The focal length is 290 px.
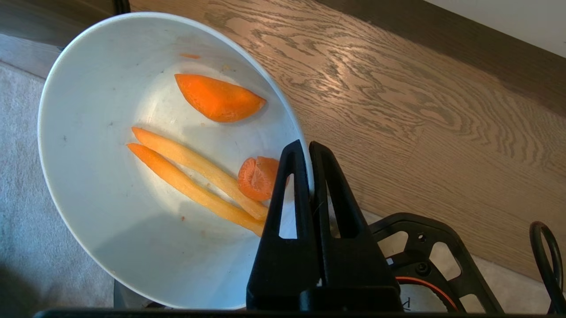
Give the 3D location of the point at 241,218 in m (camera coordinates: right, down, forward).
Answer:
(-0.024, 0.032, 0.157)

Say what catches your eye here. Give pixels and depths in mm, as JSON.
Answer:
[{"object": "dish", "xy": [110, 185], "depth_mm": 150}, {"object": "scraps", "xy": [199, 170], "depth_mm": 158}]

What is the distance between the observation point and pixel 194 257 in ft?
0.50

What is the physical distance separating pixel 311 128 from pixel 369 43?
0.25m

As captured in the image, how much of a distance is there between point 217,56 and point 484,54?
0.78 meters

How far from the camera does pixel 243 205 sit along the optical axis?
6.13 inches

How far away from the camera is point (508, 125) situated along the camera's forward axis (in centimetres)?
70.9

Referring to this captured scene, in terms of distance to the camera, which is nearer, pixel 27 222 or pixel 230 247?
pixel 230 247

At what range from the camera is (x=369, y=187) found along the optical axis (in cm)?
76.6

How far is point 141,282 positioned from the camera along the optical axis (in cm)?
13.3

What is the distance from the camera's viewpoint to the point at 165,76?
5.72 inches

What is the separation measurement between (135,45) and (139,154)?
61mm

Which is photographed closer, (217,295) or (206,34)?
(206,34)

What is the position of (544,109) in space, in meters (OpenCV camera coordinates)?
(0.645, -0.128, 0.695)

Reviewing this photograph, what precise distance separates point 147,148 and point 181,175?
24 mm

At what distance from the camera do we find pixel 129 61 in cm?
12.8

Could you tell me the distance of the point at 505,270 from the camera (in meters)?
0.80
